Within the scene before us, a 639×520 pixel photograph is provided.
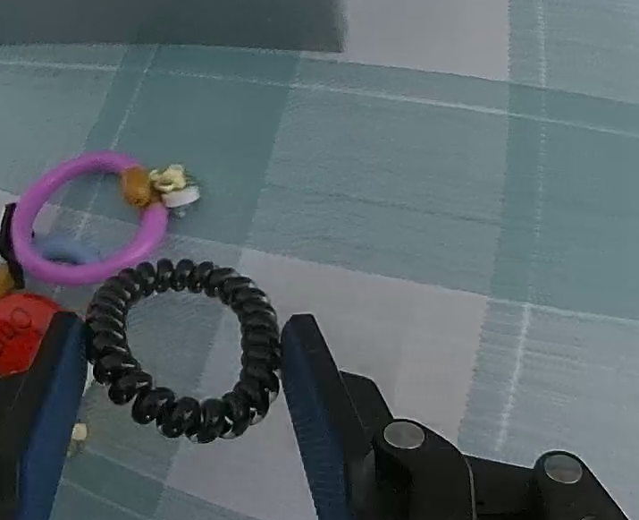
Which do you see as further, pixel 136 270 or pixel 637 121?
pixel 637 121

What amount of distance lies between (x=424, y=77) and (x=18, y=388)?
155 mm

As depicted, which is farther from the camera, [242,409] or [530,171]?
[530,171]

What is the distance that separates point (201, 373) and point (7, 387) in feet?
0.26

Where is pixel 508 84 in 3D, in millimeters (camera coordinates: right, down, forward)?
(66, -56, 174)

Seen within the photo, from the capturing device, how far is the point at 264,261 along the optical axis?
0.17 m

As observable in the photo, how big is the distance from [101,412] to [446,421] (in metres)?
0.10

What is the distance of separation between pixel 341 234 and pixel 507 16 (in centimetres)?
10.3

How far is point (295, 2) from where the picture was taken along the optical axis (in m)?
0.16

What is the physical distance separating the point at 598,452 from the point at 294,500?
87 millimetres

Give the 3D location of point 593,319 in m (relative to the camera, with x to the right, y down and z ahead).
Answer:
(0.082, 0.020, 0.148)

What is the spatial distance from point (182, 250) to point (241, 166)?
0.110 ft

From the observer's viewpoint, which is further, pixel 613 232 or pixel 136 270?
pixel 613 232

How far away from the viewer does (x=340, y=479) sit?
7.6 cm

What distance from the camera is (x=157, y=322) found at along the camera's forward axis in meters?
0.16

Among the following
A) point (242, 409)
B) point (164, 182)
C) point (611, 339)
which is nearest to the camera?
point (242, 409)

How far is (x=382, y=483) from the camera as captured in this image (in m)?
0.08

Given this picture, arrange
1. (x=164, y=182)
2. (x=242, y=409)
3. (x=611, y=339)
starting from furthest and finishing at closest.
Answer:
(x=164, y=182) > (x=611, y=339) > (x=242, y=409)

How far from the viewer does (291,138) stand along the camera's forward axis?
0.18m

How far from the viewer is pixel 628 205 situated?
6.14 inches

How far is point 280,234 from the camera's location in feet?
0.55

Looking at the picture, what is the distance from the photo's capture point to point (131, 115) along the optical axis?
18.8cm

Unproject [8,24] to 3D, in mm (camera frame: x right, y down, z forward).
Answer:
(-130, -100, 193)
